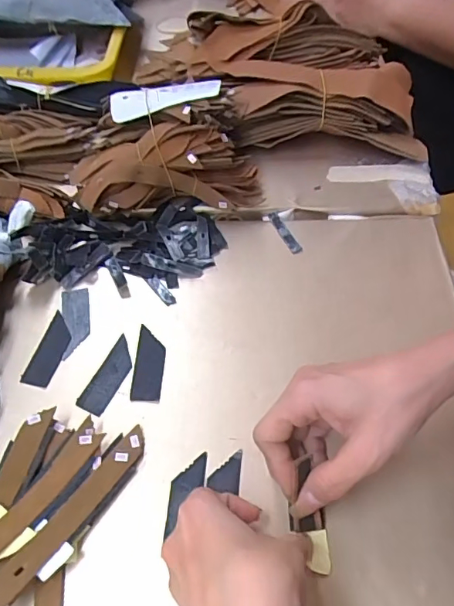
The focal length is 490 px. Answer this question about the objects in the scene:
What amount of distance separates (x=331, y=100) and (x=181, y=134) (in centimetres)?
17.4

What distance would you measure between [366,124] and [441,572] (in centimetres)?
40.6

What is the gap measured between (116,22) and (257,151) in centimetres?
26.2

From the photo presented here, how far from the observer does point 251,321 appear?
0.41m

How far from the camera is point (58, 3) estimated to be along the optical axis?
1.892 feet

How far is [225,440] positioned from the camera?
1.141 ft

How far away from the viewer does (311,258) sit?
0.44 meters

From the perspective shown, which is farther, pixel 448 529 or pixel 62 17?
pixel 62 17

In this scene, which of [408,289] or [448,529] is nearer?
[448,529]

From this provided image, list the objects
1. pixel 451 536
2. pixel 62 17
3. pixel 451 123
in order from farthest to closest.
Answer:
pixel 451 123 → pixel 62 17 → pixel 451 536

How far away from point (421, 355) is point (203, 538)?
164 millimetres

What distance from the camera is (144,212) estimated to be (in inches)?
18.99

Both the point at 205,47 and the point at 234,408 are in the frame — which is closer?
the point at 234,408

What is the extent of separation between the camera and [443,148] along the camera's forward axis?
69.3 centimetres

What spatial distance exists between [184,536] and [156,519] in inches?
2.93

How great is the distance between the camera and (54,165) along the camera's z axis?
1.600 feet

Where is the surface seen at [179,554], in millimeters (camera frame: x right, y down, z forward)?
(-24, 127, 246)

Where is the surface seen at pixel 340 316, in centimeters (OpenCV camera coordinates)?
(9.6, 1.1, 41.2)

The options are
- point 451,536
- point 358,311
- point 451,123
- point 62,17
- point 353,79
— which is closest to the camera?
point 451,536

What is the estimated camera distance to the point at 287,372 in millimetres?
380

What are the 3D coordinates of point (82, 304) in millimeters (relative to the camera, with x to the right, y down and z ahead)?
(-123, 2, 414)

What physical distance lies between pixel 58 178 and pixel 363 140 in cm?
31.7

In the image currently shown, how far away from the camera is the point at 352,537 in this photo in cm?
31.1
